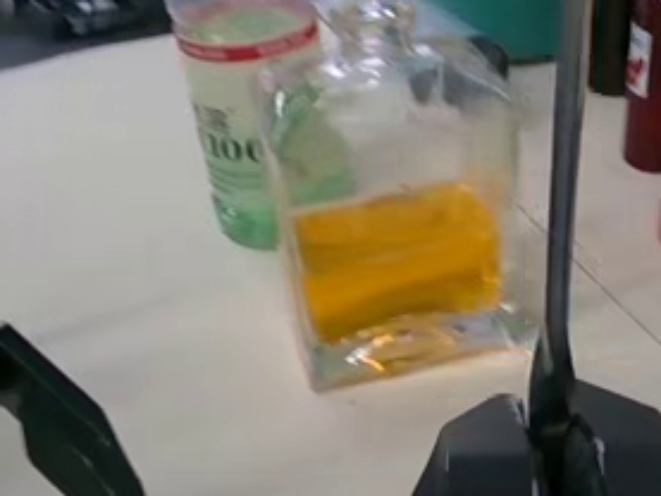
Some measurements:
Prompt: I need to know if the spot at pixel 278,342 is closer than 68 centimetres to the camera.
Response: Yes

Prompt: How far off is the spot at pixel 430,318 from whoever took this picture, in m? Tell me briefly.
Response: Seen from the camera, the spot at pixel 430,318 lies at a depth of 0.366 metres.

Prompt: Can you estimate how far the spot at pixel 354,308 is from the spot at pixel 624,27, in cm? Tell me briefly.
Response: From the spot at pixel 624,27 to the spot at pixel 354,308 it is 27.6 centimetres.

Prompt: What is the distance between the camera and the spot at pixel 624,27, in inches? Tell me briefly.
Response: The camera is separated from the spot at pixel 624,27 by 20.9 inches.

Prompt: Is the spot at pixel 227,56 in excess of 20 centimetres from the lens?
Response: Yes

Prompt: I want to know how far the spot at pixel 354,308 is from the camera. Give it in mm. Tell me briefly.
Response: The spot at pixel 354,308 appears at a camera distance of 360 millimetres.

